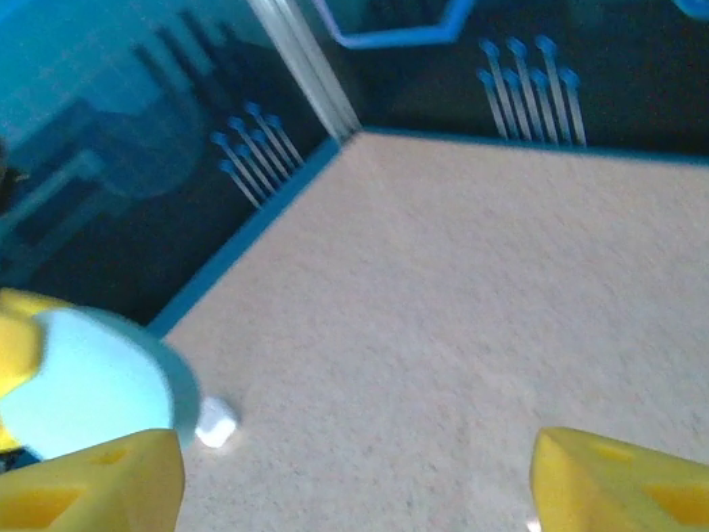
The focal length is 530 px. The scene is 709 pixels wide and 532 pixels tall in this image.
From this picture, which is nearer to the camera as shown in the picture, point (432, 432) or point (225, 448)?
point (432, 432)

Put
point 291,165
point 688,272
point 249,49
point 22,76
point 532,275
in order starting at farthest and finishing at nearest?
point 291,165 → point 249,49 → point 22,76 → point 532,275 → point 688,272

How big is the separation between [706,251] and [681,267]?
2.6 centimetres

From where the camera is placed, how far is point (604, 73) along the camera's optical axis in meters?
0.549

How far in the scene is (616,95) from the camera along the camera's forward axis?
55.8cm

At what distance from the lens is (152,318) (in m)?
0.815

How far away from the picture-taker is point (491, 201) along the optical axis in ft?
2.067

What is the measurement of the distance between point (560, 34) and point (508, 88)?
10.7 cm

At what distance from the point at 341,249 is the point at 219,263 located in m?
0.233

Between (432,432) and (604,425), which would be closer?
(604,425)

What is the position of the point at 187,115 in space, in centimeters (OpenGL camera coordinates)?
(-24.7, 22.2, -77.4)

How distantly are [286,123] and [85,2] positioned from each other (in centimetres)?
33.6

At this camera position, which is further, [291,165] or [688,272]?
[291,165]

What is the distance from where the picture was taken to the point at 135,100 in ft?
2.367

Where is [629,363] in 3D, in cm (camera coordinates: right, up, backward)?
(22.1, -7.8, -42.6)

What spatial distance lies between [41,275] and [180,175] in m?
0.235

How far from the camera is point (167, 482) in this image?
0.284 feet

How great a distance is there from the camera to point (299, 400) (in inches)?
21.98

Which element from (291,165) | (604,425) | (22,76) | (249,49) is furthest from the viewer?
(291,165)

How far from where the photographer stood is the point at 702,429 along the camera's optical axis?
14.62 inches

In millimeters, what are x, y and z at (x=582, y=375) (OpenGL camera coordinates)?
(188, -90, -438)

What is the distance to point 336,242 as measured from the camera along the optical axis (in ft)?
2.345

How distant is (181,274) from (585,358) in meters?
0.605
